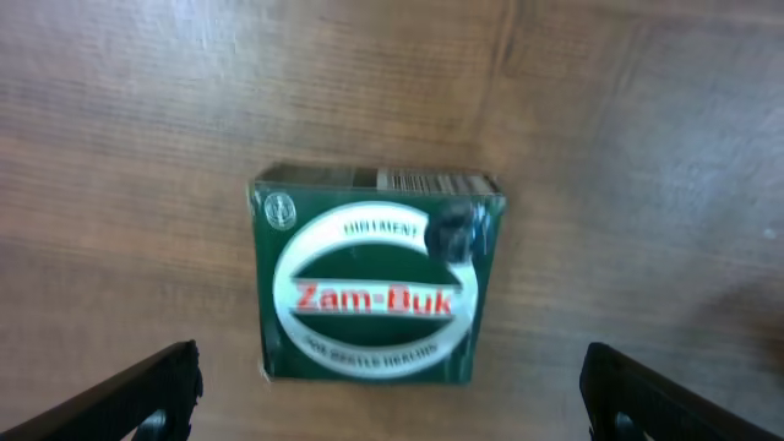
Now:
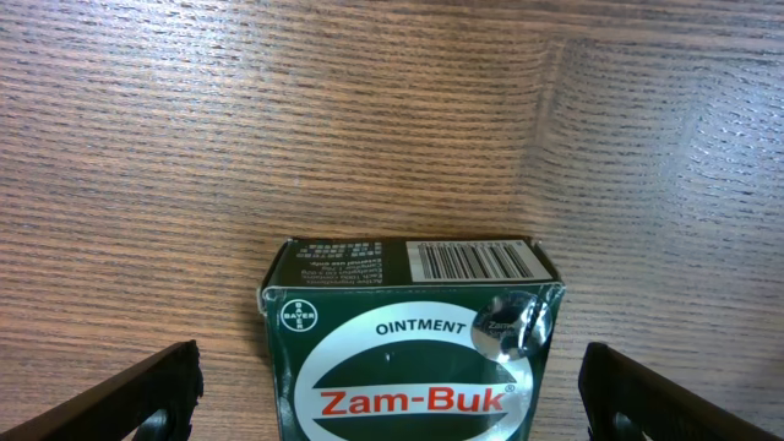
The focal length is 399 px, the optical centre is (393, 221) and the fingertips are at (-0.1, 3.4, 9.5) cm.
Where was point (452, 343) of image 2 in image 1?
[408, 247]
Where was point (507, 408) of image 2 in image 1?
[456, 313]
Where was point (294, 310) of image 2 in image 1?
[275, 202]
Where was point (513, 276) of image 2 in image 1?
[462, 192]
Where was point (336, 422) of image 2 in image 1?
[308, 315]
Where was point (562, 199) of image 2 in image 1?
[515, 142]
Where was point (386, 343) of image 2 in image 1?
[353, 241]
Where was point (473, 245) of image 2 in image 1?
[435, 173]
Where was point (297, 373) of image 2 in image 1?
[275, 261]
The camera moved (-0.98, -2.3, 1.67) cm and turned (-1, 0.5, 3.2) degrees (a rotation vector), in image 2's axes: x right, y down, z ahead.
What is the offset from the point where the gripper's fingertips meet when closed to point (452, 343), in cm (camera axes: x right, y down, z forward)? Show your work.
Same point in image 1: (408, 247)
Lens distortion: small
Without the rotation = (408, 247) rotated by (1, -0.5, -3.2) degrees = (406, 239)
Shift in y = 239 - 343 = -104 px
Pixels from centre = 239 - 221 = 18 px
Depth = (focal length × move down - pixels from centre × move ahead) / shift = (399 × (-2.3) - 18 × 1.67) / (-104) = (-917.7 - 30.06) / (-104) = -947.76 / (-104) = 9.1 cm
Right of the camera = (x - centre x) × depth / focal length = (452 - 393) × 9.1 / 399 = 1.3 cm
Down from the camera = (y - centre y) × depth / focal length = (343 - 221) × 9.1 / 399 = 2.8 cm
From the fingertips = (right, down, depth) - fingertips = (1.3, 2.8, 9.1) - (-0.1, 3.4, 9.5) = (1.4, -0.6, -0.4) cm
Is that point where the fingertips would close? yes
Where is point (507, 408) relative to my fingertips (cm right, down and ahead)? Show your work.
Same point in image 1: (456, 313)
Lens distortion: small
Without the rotation = (456, 313) rotated by (1, -0.5, -3.2) degrees = (457, 302)
Shift in y = 302 - 408 = -106 px
Pixels from centre = 302 - 221 = 81 px
Depth = (focal length × move down - pixels from centre × move ahead) / shift = (399 × (-2.3) - 81 × 1.67) / (-106) = (-917.7 - 135.27) / (-106) = -1052.97 / (-106) = 9.9 cm
Right of the camera = (x - centre x) × depth / focal length = (507 - 393) × 9.9 / 399 = 2.8 cm
Down from the camera = (y - centre y) × depth / focal length = (408 - 221) × 9.9 / 399 = 4.6 cm
From the fingertips = (right, down, depth) - fingertips = (2.8, 4.6, 9.9) - (-0.1, 3.4, 9.5) = (2.9, 1.2, 0.4) cm
Is that point where the fingertips would close? maybe
